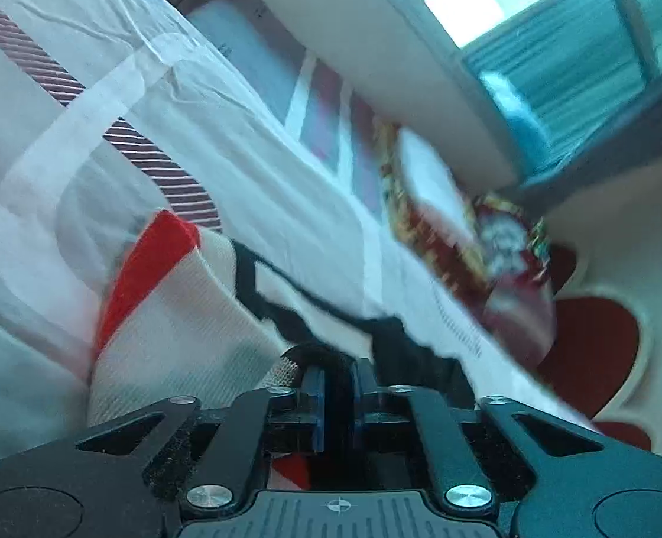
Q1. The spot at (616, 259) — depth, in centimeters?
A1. 194.7 cm

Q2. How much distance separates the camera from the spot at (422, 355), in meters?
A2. 0.315 m

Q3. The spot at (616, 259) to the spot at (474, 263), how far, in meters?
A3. 1.125 m

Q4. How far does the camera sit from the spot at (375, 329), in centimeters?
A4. 28.1 cm

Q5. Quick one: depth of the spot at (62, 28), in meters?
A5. 0.161 m

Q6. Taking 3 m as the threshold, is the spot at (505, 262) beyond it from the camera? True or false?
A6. false

